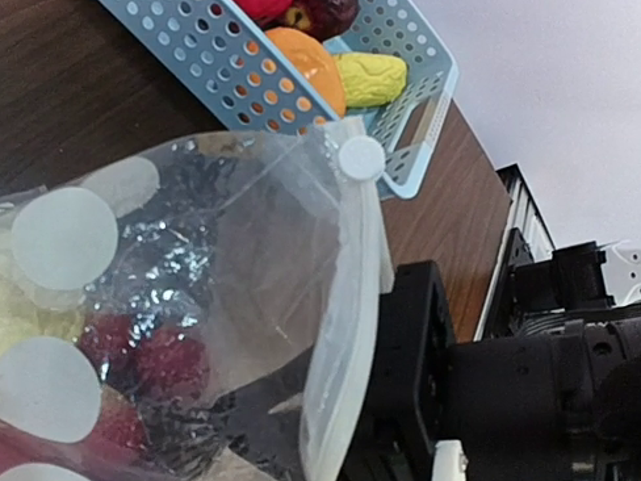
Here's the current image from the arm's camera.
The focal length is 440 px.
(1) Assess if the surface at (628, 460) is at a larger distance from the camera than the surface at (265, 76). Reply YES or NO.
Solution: NO.
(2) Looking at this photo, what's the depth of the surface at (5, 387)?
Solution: 6.2 inches.
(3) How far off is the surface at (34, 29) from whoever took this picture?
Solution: 8.3 inches.
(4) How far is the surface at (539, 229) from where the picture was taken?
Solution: 26.5 inches.
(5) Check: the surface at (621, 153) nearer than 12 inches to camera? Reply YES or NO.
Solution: NO.
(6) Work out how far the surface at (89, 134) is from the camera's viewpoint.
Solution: 8.9 inches.
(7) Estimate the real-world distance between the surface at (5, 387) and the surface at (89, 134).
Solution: 5.6 inches.
